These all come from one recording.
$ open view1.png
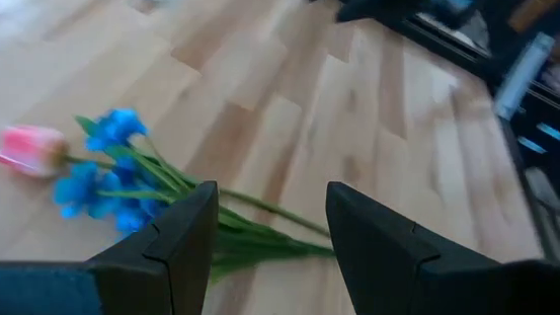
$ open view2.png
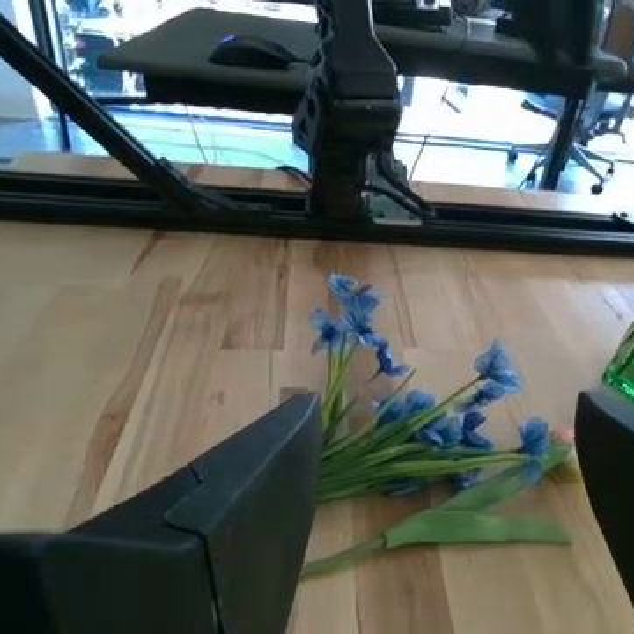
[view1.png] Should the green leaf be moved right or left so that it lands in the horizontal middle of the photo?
Right
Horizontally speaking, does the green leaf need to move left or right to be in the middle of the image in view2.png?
Left
